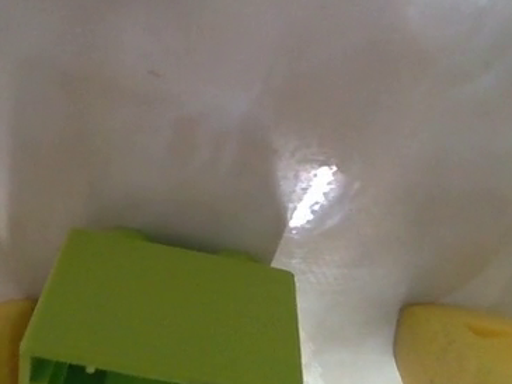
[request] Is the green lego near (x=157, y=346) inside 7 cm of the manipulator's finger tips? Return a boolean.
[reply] True
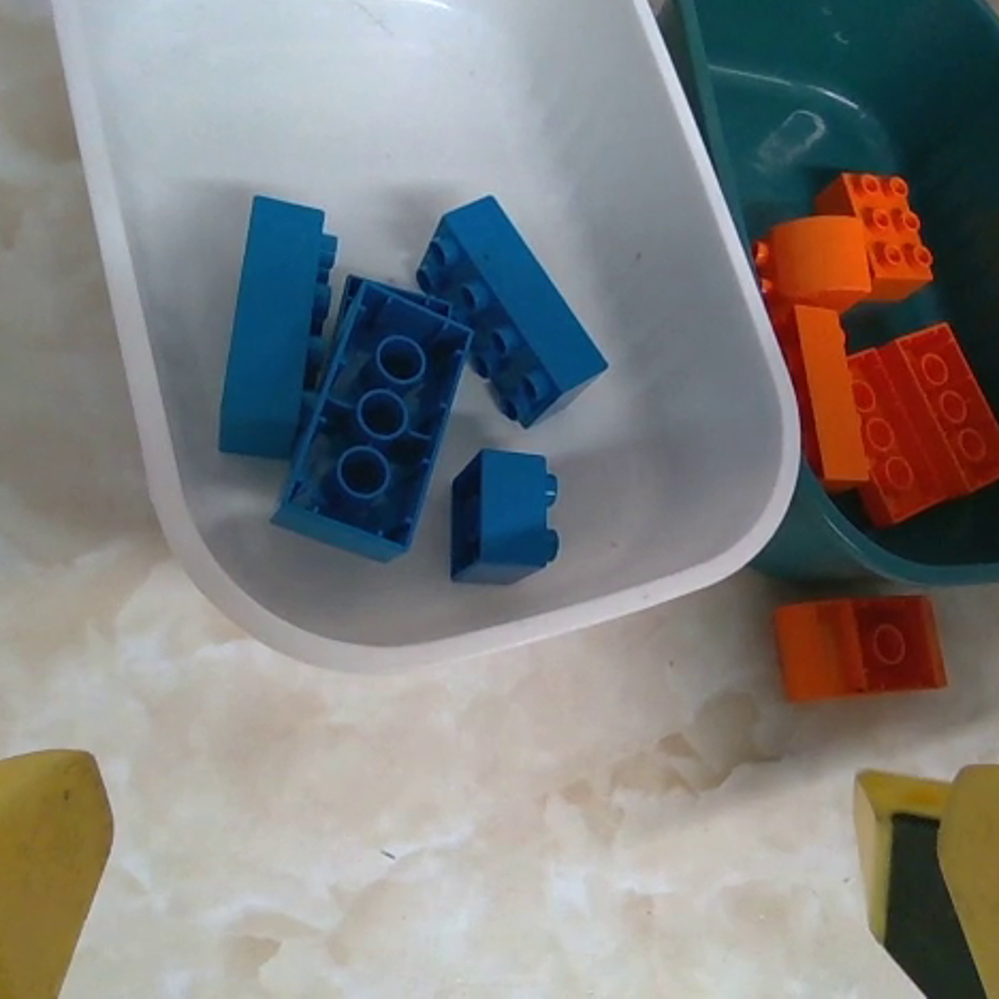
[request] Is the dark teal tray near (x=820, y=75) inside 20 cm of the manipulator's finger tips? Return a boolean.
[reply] False
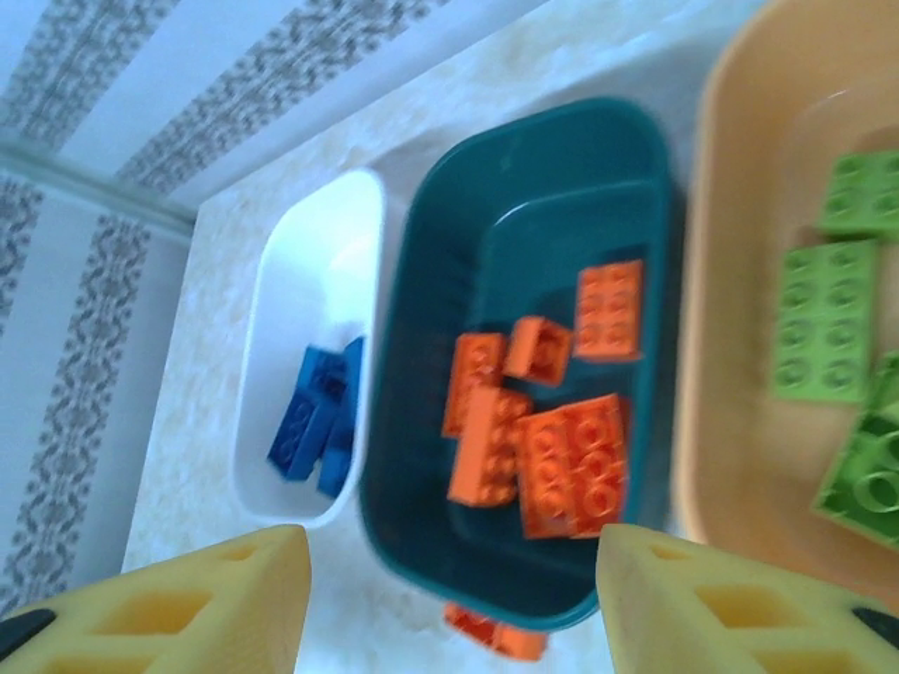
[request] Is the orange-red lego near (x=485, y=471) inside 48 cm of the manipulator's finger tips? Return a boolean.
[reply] True
